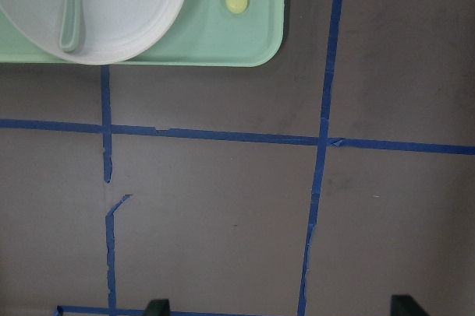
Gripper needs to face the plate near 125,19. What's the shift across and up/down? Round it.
left by 14cm, then up by 20cm
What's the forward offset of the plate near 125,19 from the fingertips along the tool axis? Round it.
24cm
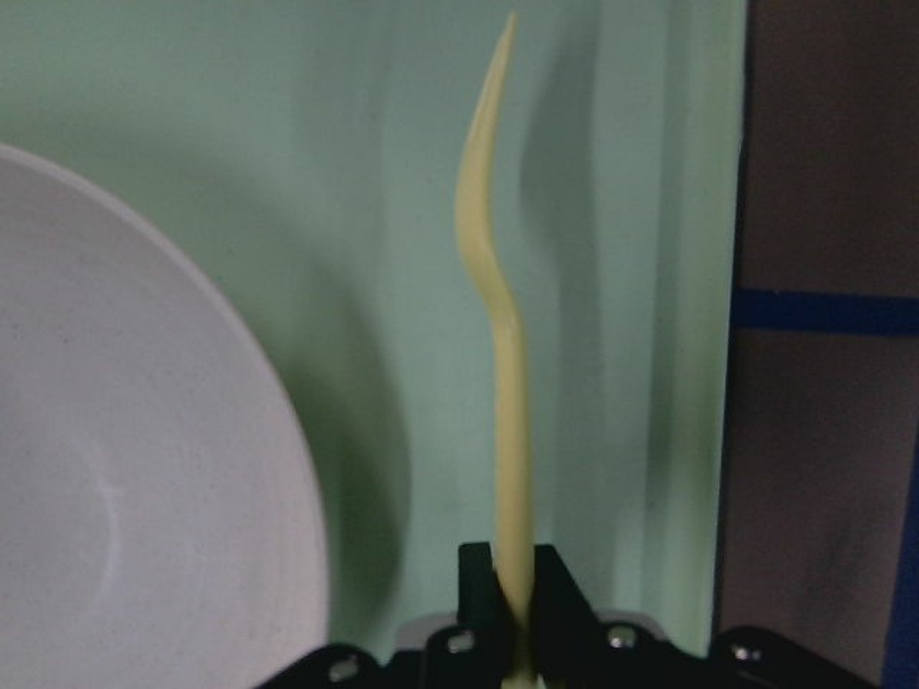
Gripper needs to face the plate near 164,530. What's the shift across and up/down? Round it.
left by 9cm, then up by 1cm
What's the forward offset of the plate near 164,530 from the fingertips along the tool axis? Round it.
2cm
